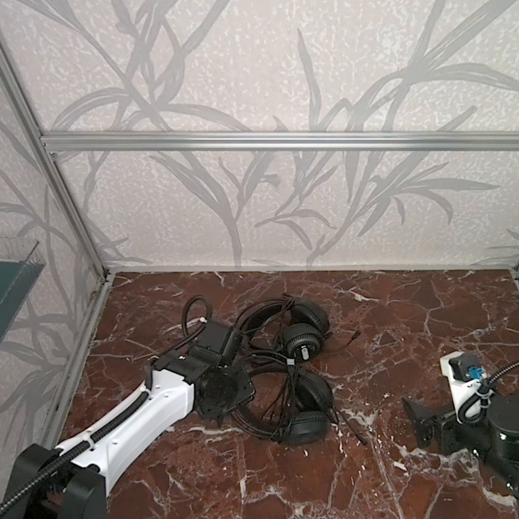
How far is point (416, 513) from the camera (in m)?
0.831
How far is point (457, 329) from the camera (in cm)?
110.9
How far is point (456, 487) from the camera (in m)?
0.863
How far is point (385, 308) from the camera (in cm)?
115.7
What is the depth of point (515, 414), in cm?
50.4
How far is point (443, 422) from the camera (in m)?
0.602
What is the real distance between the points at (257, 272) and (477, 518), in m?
0.781
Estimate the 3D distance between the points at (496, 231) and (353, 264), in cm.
39.4
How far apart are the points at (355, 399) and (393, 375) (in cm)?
11.7
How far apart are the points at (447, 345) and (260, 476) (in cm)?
54.0
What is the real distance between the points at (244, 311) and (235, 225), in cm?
23.9
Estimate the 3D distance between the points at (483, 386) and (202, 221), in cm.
83.2
